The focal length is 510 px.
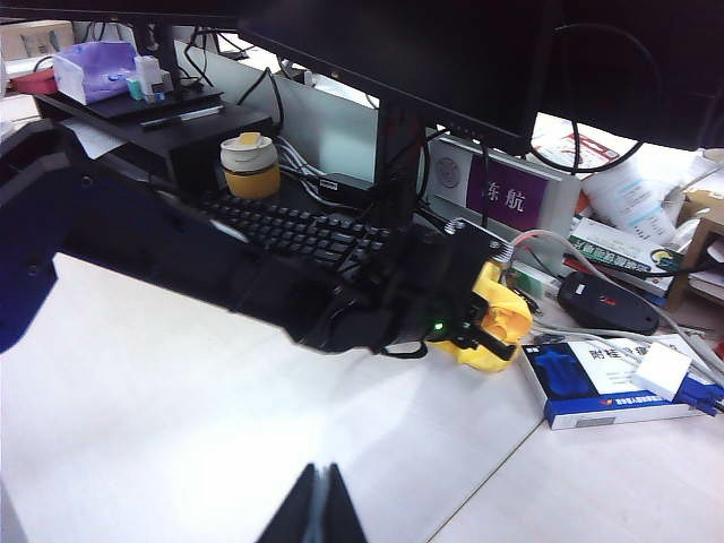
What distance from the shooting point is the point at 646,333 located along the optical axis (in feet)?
1.899

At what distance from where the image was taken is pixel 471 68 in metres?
0.448

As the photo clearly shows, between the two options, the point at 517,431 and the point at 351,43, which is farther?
the point at 351,43

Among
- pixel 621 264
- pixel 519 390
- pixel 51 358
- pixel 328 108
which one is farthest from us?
pixel 328 108

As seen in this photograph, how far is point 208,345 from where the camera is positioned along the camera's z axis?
1.962 feet

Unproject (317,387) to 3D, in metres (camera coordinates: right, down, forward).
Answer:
(-0.054, 0.125, 0.546)

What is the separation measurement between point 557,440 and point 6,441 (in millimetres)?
525

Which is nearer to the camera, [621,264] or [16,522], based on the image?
[16,522]

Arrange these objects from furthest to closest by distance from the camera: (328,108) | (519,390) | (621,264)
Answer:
(328,108) → (621,264) → (519,390)

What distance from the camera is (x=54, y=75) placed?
956mm

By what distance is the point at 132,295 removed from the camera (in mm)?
674

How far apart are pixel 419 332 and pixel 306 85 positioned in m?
0.565

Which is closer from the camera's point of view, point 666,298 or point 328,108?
point 666,298

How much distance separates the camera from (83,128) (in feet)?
3.326

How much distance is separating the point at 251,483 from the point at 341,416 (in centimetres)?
10.4

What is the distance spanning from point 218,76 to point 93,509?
838mm

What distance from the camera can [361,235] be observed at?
69.6 centimetres

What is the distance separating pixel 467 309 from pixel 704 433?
0.835ft

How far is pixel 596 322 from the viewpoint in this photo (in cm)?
59.7

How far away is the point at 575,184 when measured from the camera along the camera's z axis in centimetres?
59.3

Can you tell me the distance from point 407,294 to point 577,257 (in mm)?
265

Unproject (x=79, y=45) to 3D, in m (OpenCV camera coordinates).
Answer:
(-0.517, -0.401, 0.924)

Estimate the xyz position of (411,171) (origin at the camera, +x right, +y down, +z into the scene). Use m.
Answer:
(0.056, -0.129, 0.670)
